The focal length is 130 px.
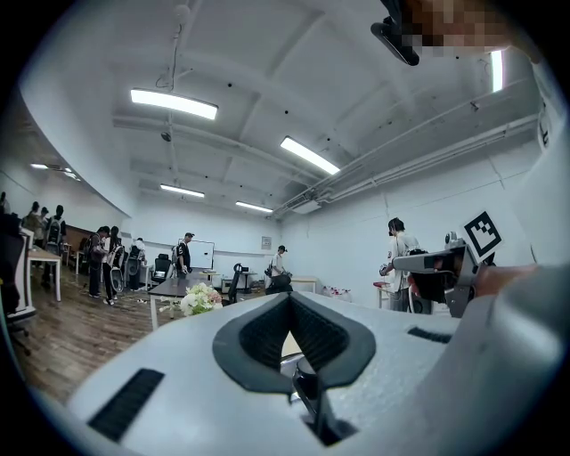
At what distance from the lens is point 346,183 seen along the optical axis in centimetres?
349.1

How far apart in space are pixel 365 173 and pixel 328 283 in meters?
3.154

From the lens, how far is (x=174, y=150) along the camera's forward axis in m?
2.325

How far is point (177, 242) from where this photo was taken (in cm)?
380.1

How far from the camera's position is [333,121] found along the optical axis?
2.167 metres

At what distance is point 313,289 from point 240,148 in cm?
371.3

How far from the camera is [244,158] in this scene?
107.26 inches

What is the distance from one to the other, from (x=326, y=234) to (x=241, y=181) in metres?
3.062

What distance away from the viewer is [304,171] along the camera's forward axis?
327.2 cm

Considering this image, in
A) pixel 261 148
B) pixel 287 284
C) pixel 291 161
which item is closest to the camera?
pixel 287 284

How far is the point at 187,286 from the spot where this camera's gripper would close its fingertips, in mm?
2263

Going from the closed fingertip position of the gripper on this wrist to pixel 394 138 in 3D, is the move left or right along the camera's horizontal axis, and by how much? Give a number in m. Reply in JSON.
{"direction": "right", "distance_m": 1.766}

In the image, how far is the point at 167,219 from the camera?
372.1 centimetres

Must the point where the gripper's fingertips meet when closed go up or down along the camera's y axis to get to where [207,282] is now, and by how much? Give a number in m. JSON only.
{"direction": "down", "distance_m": 0.954}

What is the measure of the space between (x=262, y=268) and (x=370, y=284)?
155.39 inches

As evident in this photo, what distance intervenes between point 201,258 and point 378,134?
6086 millimetres

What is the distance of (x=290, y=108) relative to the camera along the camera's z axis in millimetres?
1951

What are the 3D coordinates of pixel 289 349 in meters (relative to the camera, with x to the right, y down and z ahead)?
(0.015, 0.632, 0.547)

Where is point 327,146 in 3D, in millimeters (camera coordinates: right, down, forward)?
(947, -1842, 2752)

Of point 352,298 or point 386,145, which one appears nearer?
point 386,145

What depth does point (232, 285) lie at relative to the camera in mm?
2046

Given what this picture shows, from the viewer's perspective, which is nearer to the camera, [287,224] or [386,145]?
[386,145]

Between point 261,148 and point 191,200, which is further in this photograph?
point 191,200

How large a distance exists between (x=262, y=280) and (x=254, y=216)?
262.7 centimetres

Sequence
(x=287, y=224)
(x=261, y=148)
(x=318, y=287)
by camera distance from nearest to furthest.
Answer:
1. (x=261, y=148)
2. (x=318, y=287)
3. (x=287, y=224)

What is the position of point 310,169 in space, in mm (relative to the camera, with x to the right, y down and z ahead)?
(663, -1552, 3466)

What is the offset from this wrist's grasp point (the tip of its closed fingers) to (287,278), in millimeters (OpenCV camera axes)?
(8, 647, 1634)
